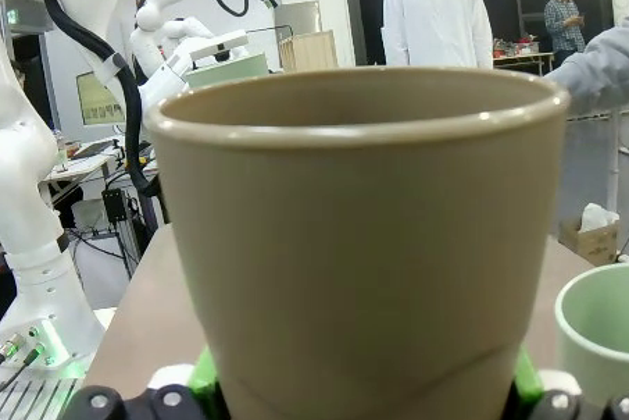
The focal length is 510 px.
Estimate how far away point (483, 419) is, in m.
0.090
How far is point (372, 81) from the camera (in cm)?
11.7
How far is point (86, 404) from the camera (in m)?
0.089
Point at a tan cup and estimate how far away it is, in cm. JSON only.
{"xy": [363, 210], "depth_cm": 6.5}
